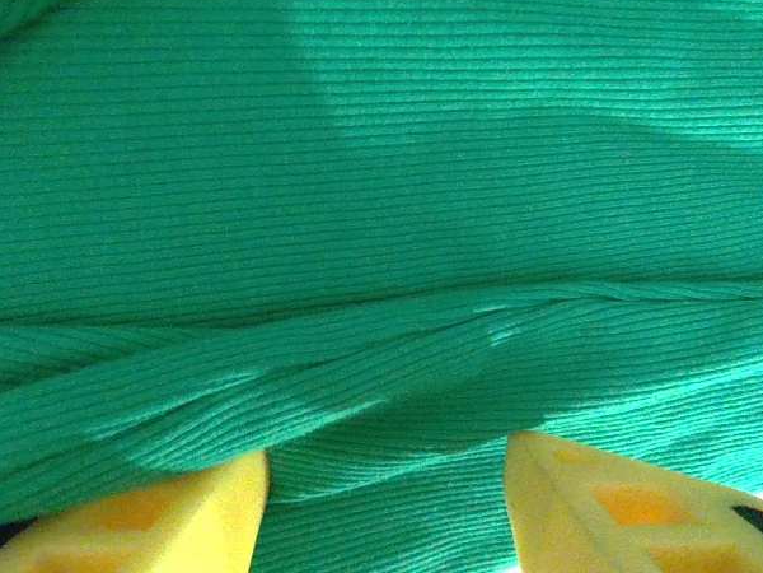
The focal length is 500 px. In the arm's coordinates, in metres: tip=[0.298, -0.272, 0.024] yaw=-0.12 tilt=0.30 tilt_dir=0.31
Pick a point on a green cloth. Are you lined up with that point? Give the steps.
Green cloth: at (357, 219)
Going straight down, the gripper lands at: (382, 458)
Offset right in the image ≈ -0.002 m
Offset up in the image ≈ 0.045 m
Image right, in the arm's axes = (cos(yaw), sin(yaw)) = (cos(-0.12), sin(-0.12)) = (0.993, -0.120)
Image up, in the arm's axes = (-sin(yaw), cos(yaw)) = (0.120, 0.993)
Move = offset right · image right + offset up · image up = -0.002 · (0.993, -0.120) + 0.045 · (0.120, 0.993) = (0.003, 0.045) m
New position = tip + move = (0.298, -0.272) + (0.003, 0.045) = (0.301, -0.227) m
Length of the move = √(0.003² + 0.045²) = 0.045 m
Lined up (within 0.02 m)? 0.045 ≥ 0.02, so no
